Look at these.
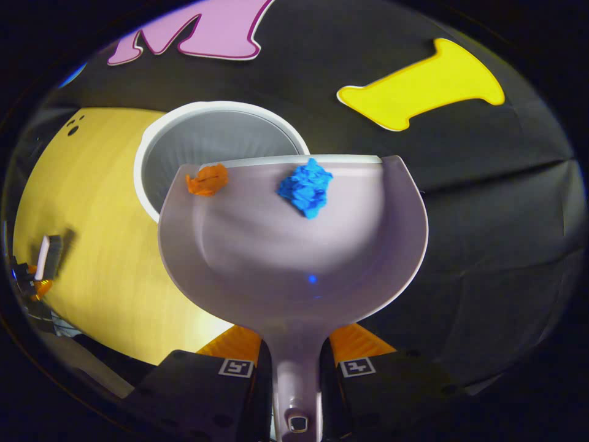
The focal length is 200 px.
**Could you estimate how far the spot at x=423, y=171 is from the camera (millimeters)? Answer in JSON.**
{"value_mm": 429}

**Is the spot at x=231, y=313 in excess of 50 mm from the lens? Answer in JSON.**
{"value": true}

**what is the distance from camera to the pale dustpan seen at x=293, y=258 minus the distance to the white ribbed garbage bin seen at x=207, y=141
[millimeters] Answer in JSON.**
{"value_mm": -144}

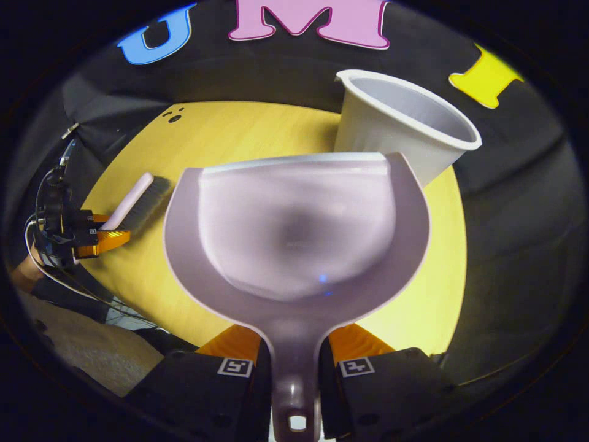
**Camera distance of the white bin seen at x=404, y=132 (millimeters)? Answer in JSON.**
{"value_mm": 174}

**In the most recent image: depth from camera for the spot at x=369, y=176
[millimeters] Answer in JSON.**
{"value_mm": 164}

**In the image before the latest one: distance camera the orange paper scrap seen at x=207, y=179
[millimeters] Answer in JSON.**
{"value_mm": 166}

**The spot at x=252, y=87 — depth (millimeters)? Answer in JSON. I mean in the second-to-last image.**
{"value_mm": 316}

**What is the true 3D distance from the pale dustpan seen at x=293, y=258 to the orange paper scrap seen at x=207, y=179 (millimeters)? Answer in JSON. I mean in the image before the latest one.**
{"value_mm": 112}

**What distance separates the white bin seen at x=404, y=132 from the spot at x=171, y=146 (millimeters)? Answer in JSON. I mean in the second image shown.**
{"value_mm": 588}

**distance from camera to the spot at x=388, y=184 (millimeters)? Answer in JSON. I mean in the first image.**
{"value_mm": 166}

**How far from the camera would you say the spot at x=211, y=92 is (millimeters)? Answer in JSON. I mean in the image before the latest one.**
{"value_mm": 337}

